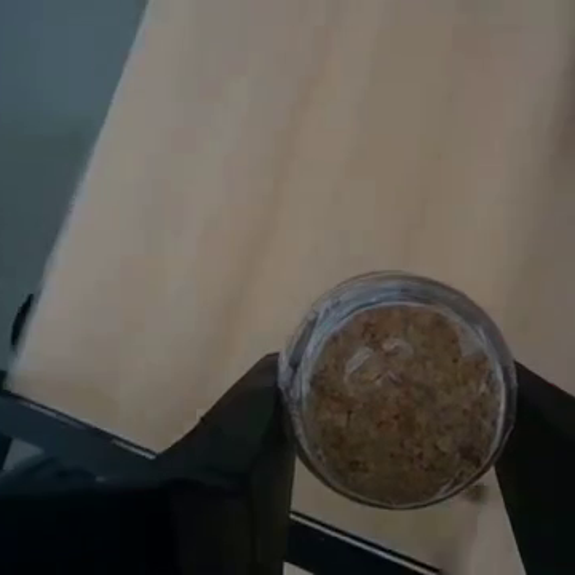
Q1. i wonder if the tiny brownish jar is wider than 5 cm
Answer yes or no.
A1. no

